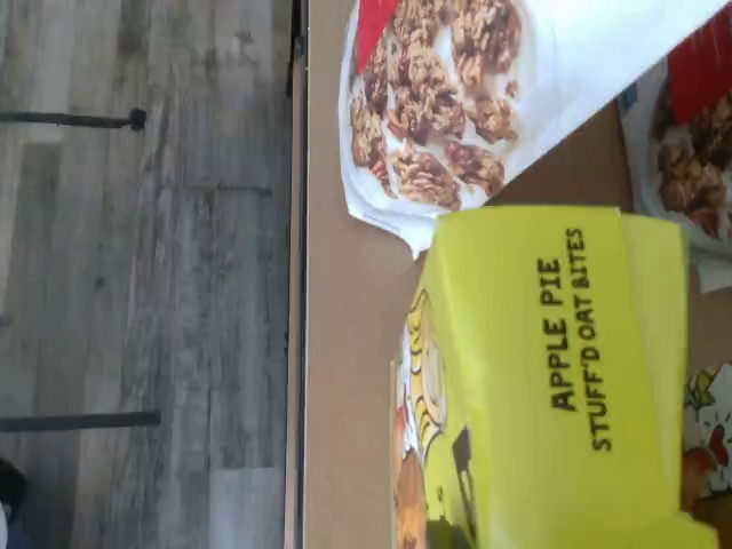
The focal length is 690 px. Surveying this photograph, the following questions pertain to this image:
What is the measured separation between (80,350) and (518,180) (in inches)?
32.36

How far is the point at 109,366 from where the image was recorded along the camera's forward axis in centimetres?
96.9

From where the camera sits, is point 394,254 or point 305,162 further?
point 305,162

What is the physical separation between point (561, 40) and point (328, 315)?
150mm

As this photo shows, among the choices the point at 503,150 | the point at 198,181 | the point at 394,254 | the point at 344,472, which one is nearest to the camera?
the point at 503,150

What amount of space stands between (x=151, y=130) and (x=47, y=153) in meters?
0.157

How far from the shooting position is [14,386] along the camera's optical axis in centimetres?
94.5

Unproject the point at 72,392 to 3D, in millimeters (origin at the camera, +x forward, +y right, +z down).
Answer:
(952, -416, 145)

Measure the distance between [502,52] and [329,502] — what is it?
0.169m

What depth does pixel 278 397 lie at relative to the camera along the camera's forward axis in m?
0.988

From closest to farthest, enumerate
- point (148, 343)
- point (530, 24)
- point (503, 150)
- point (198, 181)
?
point (530, 24) → point (503, 150) → point (148, 343) → point (198, 181)

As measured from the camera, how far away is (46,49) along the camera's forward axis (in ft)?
3.661

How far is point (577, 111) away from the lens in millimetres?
172

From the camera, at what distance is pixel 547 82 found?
0.176 m

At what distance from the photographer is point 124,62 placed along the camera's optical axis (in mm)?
1126

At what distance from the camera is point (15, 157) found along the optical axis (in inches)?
41.35

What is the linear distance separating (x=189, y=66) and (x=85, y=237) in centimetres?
33.3

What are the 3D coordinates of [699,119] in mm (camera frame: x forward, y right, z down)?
(271, 126, -65)

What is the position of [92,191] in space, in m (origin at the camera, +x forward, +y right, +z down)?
(1.048, -0.428, -0.144)

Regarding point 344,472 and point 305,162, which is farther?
point 305,162

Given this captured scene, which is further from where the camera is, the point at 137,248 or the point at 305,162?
the point at 137,248

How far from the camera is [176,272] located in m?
1.024

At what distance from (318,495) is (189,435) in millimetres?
745
